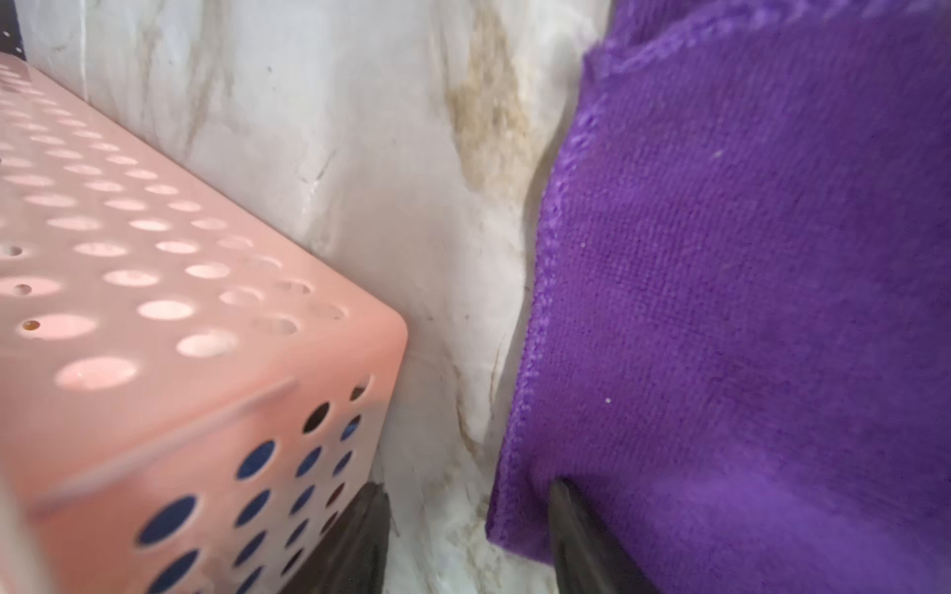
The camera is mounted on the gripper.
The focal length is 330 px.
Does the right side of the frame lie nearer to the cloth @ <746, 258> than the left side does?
Yes
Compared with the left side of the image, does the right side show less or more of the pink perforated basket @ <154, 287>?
Less
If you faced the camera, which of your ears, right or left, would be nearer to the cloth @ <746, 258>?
Left
